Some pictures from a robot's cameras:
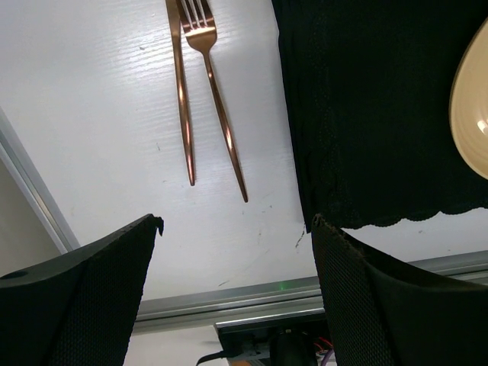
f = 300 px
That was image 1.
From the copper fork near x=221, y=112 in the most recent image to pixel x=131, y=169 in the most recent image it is 4.5 inches.
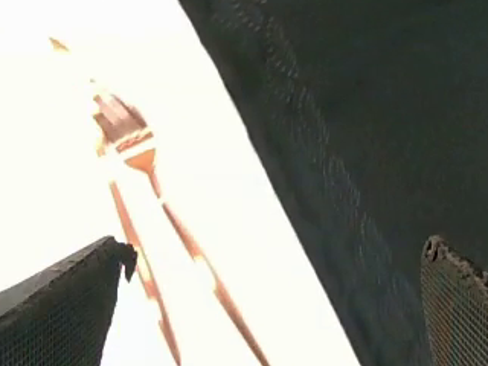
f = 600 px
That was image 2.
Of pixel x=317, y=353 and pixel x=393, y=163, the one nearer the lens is pixel x=393, y=163.
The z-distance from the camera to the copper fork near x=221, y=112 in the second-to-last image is 11.0 inches.
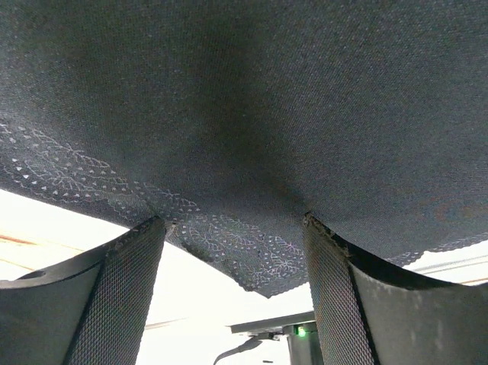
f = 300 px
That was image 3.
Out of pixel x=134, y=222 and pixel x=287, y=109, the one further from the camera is pixel x=134, y=222.
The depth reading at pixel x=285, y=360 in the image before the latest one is 14.8 inches.
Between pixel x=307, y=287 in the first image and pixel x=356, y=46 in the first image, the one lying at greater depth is pixel x=307, y=287 in the first image.
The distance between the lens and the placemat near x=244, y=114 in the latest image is 3.7 inches.
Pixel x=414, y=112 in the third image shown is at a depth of 3.7 inches.
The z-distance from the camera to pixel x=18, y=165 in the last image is 4.0 inches.
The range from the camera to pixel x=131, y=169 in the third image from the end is 12.3 inches.
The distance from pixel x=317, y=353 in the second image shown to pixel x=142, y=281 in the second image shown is 4.6 inches.
